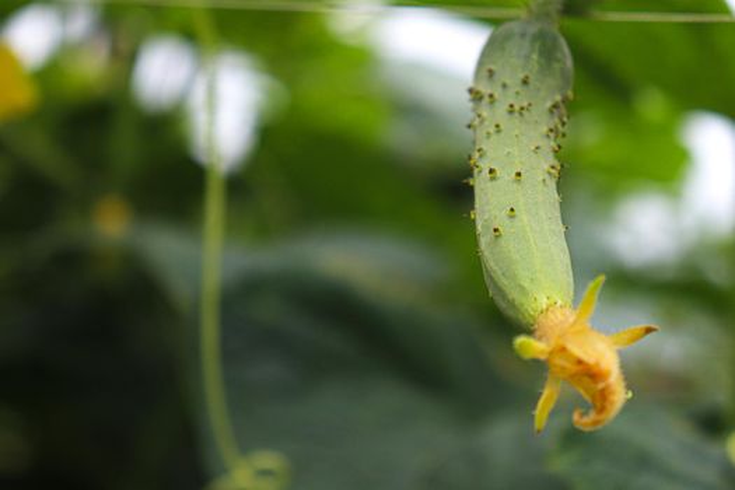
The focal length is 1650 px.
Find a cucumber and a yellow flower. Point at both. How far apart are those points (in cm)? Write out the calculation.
Cucumber: at (532, 214), depth ≈ 35.4 cm
Yellow flower: at (580, 360), depth ≈ 33.5 cm
Gap across the image ≈ 3.1 cm
Depth gap = 35.4 - 33.5 = 1.9 cm
Straight-line distance = √(gap across the image² + depth gap²) = √(3.1² + 1.9²) = 3.6 cm
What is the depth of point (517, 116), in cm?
38.0
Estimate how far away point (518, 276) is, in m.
0.342
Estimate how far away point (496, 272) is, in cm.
34.5
